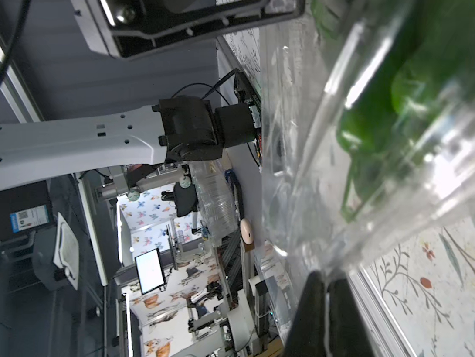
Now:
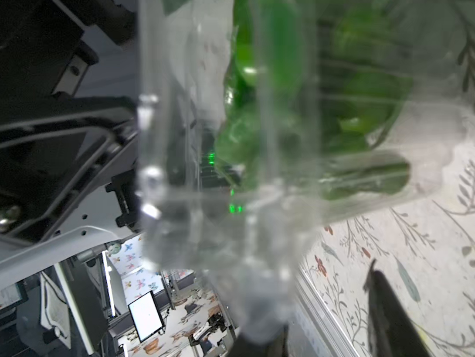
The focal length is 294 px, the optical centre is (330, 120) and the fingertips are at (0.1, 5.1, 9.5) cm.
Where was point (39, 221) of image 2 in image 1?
[142, 38]
